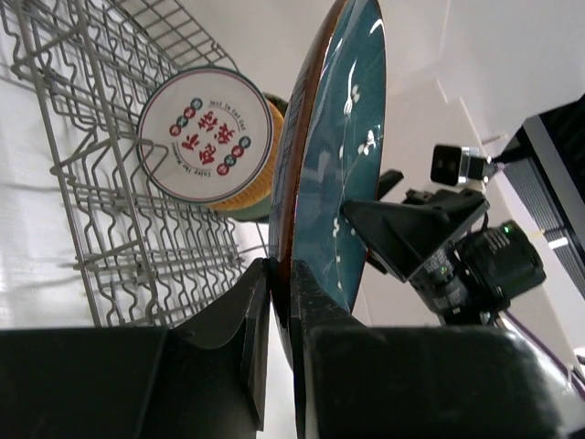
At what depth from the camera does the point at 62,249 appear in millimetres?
306

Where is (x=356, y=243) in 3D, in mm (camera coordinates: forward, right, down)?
(293, 50, 15)

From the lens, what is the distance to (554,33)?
97.8 centimetres

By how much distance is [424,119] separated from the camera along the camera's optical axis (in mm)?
955

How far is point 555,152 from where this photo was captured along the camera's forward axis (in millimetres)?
2872

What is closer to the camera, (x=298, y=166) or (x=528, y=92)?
(x=298, y=166)

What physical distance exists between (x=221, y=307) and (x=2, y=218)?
27.0 centimetres

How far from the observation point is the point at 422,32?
0.821 metres

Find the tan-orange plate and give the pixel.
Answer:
[263,178]

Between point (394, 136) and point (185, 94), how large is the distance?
0.666m

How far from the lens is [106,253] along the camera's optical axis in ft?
1.087

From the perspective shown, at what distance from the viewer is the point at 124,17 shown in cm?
52.3

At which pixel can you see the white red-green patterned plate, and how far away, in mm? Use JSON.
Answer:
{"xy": [206, 136], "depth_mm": 457}

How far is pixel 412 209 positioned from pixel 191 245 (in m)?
0.323

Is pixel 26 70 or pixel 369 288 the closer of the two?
pixel 26 70

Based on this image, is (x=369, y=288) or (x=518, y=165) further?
(x=518, y=165)

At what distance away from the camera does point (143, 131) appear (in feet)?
1.506

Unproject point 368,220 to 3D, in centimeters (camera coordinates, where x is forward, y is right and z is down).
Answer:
(27.6, 5.7, -0.3)

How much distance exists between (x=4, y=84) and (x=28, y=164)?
73 millimetres
